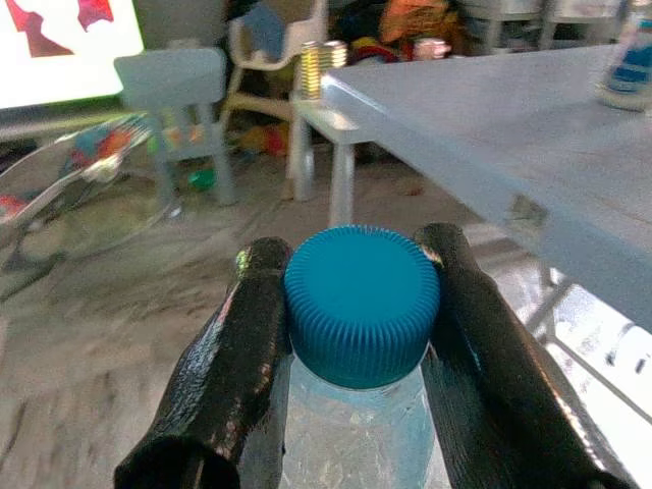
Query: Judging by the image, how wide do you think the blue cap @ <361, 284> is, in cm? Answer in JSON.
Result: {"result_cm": 2.7}
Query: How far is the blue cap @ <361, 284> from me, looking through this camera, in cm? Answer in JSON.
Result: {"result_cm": 7.7}
